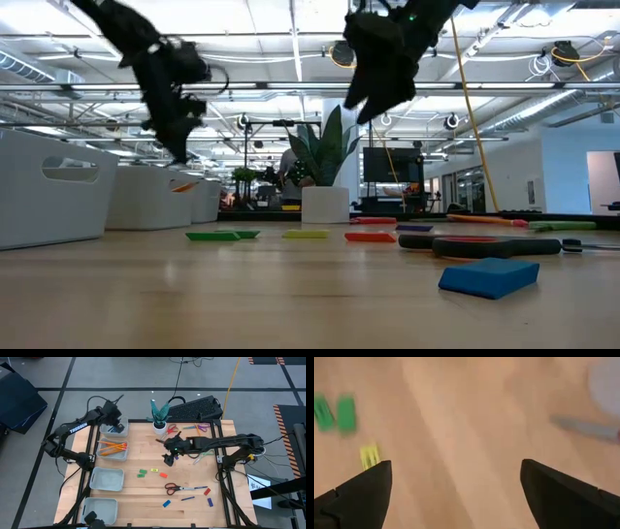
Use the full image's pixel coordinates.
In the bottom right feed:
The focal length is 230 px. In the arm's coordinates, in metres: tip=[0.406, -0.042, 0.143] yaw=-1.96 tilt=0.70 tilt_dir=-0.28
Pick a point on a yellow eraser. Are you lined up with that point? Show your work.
Yellow eraser: at (370, 455)
Where the gripper would land if lowered straight down: (455, 492)
Error right in the picture ≈ -0.098 m
Error up in the picture ≈ 0.041 m
Picture right, in the arm's axes = (cos(yaw), sin(yaw)) = (cos(-1.96), sin(-1.96)) = (-0.379, -0.925)
Picture up, in the arm's axes = (-sin(yaw), cos(yaw)) = (0.925, -0.379)
Move = error right · picture right + error up · picture up = -0.098 · (-0.379, -0.925) + 0.041 · (0.925, -0.379) = (0.075, 0.075) m
New position = tip + move = (0.406, -0.042) + (0.075, 0.075) = (0.481, 0.033) m
Length of the move = √(0.075² + 0.075²) = 0.106 m
Lined up (within 0.02 m)? 0.106 ≥ 0.02, so no
